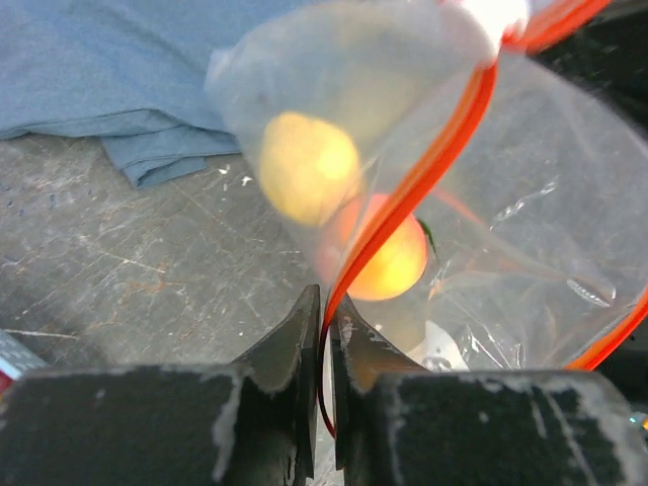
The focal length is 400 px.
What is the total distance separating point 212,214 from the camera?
0.391 metres

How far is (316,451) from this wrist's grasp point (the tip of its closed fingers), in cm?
27.1

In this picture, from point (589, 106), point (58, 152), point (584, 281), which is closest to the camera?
point (58, 152)

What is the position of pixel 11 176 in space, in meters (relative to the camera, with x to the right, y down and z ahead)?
(-0.293, -0.060, 0.359)

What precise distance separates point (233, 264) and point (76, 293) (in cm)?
13.8

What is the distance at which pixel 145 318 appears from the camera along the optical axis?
0.355 meters

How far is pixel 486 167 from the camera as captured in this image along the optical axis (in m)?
0.477

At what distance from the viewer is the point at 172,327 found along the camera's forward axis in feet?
1.175

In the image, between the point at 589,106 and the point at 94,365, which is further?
the point at 589,106

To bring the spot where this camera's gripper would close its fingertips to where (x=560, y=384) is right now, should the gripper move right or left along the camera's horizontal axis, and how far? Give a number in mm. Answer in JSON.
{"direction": "right", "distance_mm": 22}

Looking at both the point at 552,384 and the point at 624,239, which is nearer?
the point at 552,384

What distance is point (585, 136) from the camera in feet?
1.724

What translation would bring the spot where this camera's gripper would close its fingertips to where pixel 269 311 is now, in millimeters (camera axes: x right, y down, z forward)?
(-56, 47, 231)

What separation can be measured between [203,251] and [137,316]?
0.268 feet

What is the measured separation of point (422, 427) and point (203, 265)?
0.368 metres

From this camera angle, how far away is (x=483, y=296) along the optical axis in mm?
434

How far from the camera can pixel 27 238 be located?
34.9cm

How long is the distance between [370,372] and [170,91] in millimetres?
385

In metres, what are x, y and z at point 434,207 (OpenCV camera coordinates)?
(0.119, -0.040, 0.448)

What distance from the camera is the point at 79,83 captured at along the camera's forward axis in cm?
34.4

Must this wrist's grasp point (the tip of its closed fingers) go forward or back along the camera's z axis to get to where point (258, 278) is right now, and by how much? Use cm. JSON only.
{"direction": "forward", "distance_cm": 23.6}

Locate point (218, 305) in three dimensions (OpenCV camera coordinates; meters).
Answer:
(-0.105, 0.059, 0.371)

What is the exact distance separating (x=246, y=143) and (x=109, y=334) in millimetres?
221

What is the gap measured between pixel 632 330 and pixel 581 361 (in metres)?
0.067

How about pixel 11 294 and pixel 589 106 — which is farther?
pixel 589 106

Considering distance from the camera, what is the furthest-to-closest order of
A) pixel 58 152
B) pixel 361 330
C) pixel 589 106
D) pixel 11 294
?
pixel 589 106
pixel 58 152
pixel 11 294
pixel 361 330

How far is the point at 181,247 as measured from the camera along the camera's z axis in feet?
1.236
